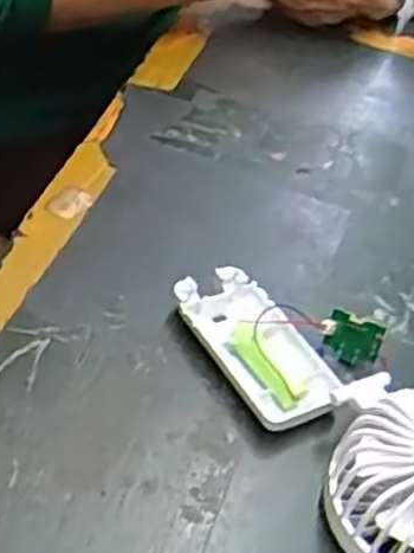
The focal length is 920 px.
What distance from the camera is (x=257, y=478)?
1.311 feet

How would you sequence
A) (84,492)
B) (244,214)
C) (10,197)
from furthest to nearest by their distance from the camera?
(10,197) > (244,214) > (84,492)

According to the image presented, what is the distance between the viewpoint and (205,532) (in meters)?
0.376

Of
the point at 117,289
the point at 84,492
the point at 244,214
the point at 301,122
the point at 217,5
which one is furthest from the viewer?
the point at 217,5

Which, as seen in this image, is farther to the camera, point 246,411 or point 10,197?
point 10,197

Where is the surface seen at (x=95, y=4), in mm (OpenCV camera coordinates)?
(-76, -183, 640)

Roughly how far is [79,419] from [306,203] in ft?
0.676

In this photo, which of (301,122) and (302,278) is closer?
(302,278)

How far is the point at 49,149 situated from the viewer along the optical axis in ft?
2.392

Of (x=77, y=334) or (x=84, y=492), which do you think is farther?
(x=77, y=334)

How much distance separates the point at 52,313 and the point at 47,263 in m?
0.038

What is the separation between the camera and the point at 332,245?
20.27 inches

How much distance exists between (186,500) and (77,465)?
4.9cm

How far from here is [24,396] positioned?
16.15 inches

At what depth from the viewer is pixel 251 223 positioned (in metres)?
0.521

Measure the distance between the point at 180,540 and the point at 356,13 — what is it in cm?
42.5

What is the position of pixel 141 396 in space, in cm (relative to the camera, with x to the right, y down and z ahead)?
(-3.0, 5.5, 42.4)

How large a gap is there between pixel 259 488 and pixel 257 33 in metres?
0.373

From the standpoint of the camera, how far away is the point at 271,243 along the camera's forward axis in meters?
0.509

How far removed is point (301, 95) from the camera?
606 mm

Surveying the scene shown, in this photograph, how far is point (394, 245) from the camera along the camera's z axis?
1.711 feet

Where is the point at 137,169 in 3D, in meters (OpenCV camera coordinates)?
(-0.041, -0.062, 0.549)

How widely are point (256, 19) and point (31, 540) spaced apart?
1.398 ft
